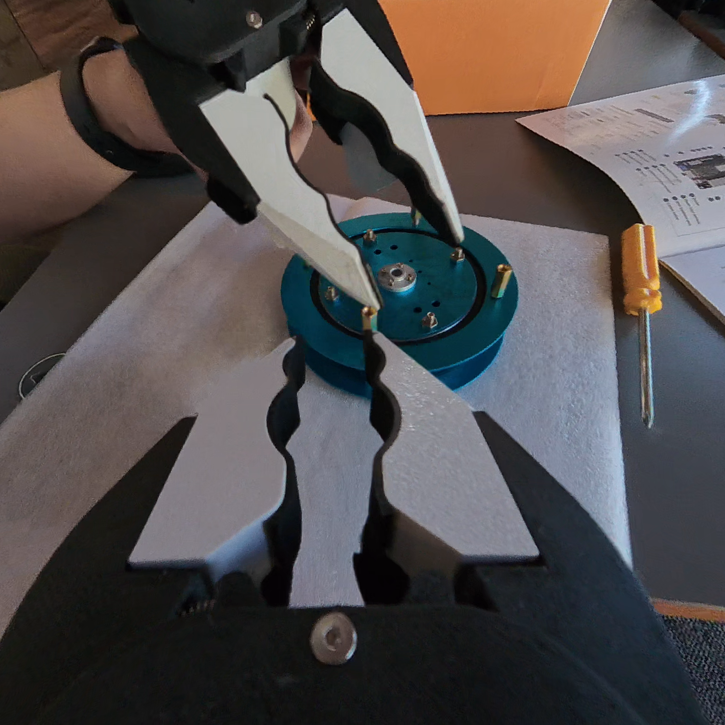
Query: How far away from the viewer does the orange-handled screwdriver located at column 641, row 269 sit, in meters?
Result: approx. 0.225 meters
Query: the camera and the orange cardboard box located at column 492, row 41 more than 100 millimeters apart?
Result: yes
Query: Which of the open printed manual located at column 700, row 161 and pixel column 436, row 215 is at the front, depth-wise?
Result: pixel column 436, row 215
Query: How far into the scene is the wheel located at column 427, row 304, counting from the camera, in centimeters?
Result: approx. 19.2 centimeters
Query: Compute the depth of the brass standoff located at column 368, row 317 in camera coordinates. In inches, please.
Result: approx. 6.6 inches
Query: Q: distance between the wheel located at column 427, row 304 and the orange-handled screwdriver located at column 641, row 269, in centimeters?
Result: approx. 12.9 centimeters
